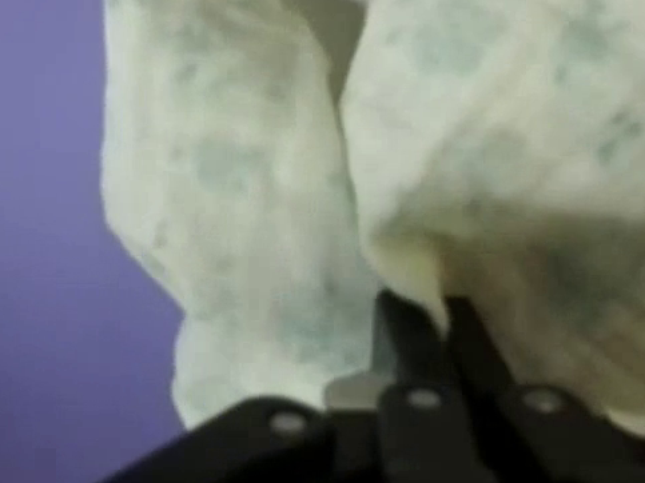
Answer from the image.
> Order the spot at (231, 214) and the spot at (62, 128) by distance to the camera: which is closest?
The spot at (231, 214).
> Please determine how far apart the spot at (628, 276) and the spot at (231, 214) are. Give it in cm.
Approx. 7.0 centimetres.
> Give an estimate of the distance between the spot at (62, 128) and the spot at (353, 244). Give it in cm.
Approx. 7.9 centimetres.
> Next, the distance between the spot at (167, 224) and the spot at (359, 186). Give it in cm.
Approx. 3.7 centimetres.
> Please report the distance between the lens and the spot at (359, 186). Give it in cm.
Approx. 17.1 centimetres.
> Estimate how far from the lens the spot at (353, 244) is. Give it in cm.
Approx. 17.5 centimetres.
